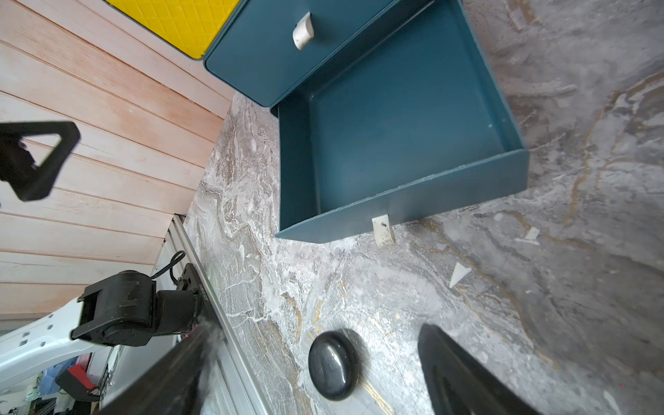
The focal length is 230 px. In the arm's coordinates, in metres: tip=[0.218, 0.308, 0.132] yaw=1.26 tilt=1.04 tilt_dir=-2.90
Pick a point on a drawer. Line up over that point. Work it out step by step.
Drawer: at (254, 58)
Spot straight below the gripper: (424, 320)
Gap right in the image ≈ -0.072 m
Gap up in the image ≈ 0.199 m
Image right, in the arm's axes = (cos(yaw), sin(yaw)) = (cos(1.26), sin(1.26)) = (0.306, 0.952)
Image up, in the arm's axes = (-sin(yaw), cos(yaw)) = (-0.952, 0.306)
Move = gap right · image right + gap up · image up = -0.072 · (0.306, 0.952) + 0.199 · (-0.952, 0.306) = (-0.211, -0.008) m
New position = tip + move = (0.218, 0.308) + (-0.211, -0.008) = (0.007, 0.300) m
Distance to move = √((-0.211)² + (-0.008)²) = 0.211 m
Already lined up (within 0.02 m)? 0.211 ≥ 0.02, so no
